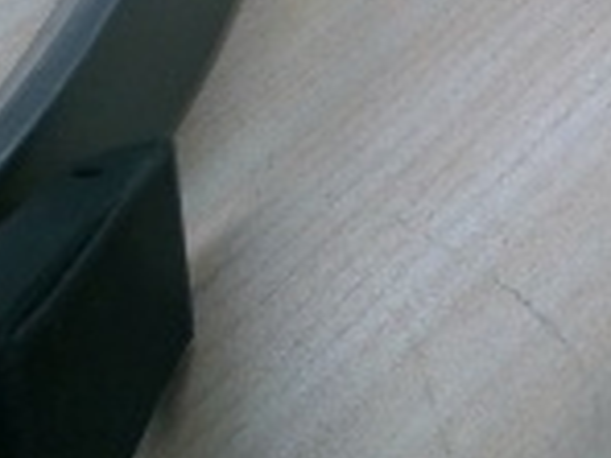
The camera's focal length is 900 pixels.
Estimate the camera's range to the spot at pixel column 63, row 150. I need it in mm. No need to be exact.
around 97 mm
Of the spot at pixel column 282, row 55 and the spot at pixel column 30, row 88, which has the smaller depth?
the spot at pixel column 30, row 88
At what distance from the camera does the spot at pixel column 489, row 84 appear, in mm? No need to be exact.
around 117 mm
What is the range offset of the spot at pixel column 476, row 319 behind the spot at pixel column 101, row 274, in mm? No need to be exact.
around 28 mm
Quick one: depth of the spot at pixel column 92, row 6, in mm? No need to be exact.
around 103 mm
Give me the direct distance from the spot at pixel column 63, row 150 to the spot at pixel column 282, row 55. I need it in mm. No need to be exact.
around 37 mm
